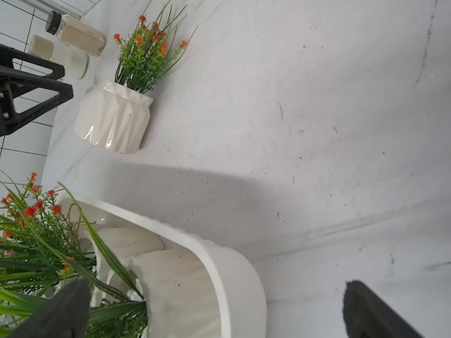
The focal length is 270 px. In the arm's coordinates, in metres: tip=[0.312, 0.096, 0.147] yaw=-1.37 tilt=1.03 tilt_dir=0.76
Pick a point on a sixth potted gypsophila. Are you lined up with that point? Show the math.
Sixth potted gypsophila: at (114, 115)
Spot straight below the gripper: (341, 272)
Gap right in the image ≈ -0.255 m
Gap up in the image ≈ 0.169 m
Image right, in the arm's axes = (cos(yaw), sin(yaw)) = (cos(-1.37), sin(-1.37)) = (0.199, -0.980)
Image up, in the arm's axes = (-sin(yaw), cos(yaw)) = (0.980, 0.199)
Move = gap right × image right + gap up × image up = -0.255 × (0.199, -0.980) + 0.169 × (0.980, 0.199) = (0.115, 0.284) m
Goal = tip + move = (0.312, 0.096) + (0.115, 0.284) = (0.427, 0.380) m
Length of the move = √(0.115² + 0.284²) = 0.306 m
Lined up (within 0.02 m)? 0.306 ≥ 0.02, so no
